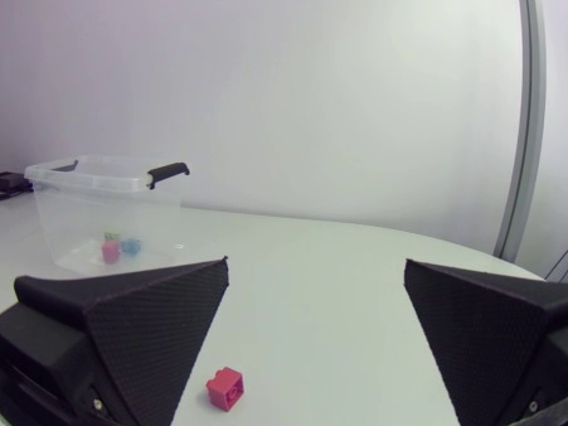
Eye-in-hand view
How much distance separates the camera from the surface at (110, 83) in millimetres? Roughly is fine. ~714 mm
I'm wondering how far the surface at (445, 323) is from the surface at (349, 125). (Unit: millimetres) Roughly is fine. ~708 mm
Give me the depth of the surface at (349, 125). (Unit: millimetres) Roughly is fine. ~714 mm
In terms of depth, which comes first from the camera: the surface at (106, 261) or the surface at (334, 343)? The surface at (334, 343)
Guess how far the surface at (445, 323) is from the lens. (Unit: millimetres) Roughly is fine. ~69 mm
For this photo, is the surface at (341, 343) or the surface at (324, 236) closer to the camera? The surface at (341, 343)
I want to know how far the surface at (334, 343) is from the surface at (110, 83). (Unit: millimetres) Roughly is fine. ~914 mm
